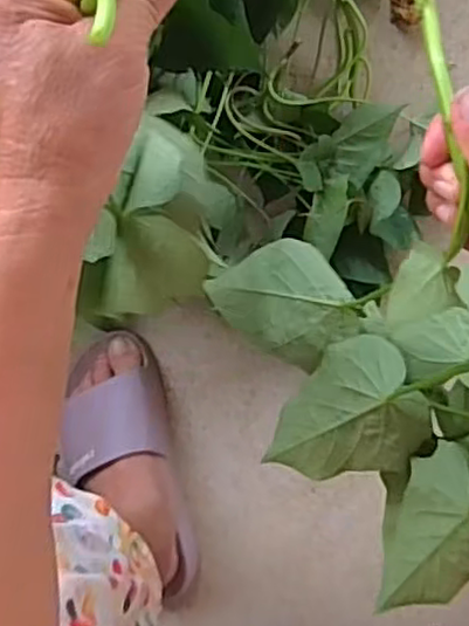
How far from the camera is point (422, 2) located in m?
0.320

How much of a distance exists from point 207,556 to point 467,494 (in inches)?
14.41

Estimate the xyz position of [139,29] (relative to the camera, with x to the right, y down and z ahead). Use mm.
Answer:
(-36, -107, 282)

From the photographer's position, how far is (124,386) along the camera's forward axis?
2.459 ft

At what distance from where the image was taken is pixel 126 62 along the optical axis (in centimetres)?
27.4

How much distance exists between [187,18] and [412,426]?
0.330 meters

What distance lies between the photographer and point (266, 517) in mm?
765

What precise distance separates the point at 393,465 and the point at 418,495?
0.075ft

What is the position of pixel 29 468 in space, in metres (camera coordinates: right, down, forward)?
(-0.068, 0.051, 0.298)

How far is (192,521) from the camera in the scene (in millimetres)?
772

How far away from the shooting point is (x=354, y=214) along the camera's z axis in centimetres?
66.3

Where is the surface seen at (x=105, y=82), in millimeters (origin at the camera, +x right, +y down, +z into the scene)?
(-45, -82, 269)

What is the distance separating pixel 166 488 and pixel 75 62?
1.692ft

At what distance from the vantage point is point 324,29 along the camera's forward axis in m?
0.708

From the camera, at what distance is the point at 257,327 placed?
0.516 metres

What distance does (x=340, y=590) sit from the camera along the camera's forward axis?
748mm

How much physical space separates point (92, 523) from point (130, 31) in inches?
12.46

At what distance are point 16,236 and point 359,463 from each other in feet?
0.930
